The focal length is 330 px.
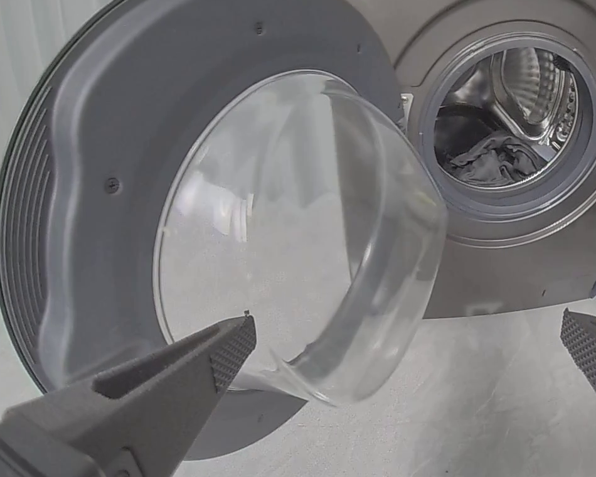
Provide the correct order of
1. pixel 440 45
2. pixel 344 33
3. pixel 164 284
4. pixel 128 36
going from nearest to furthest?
pixel 128 36, pixel 164 284, pixel 344 33, pixel 440 45

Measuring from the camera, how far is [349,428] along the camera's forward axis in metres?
0.597

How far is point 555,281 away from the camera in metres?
0.585

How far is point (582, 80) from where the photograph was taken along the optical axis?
12.89 inches

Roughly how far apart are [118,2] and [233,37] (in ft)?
0.226

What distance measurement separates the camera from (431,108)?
0.418 meters

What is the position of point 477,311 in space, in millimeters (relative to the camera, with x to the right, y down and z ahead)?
(392, 185, 678)

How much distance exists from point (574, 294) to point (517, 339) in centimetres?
18.6

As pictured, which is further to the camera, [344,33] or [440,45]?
[440,45]

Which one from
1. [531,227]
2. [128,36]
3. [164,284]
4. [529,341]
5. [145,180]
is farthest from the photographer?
[529,341]

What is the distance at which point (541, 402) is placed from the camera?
1.679 ft

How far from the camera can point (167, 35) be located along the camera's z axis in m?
0.150

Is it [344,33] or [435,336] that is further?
[435,336]

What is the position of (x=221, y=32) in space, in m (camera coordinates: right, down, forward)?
(-0.052, -0.115, 0.171)

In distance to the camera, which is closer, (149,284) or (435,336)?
(149,284)

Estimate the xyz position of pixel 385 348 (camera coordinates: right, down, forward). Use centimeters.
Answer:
(8.6, 11.9, 34.0)

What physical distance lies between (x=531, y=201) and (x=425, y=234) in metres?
0.303

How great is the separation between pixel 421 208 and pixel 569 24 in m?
0.357

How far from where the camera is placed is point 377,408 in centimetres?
61.2

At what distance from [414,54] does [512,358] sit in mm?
645

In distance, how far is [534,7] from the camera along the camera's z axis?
284 millimetres

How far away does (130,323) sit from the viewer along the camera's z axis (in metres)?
0.194

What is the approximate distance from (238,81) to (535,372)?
2.436ft
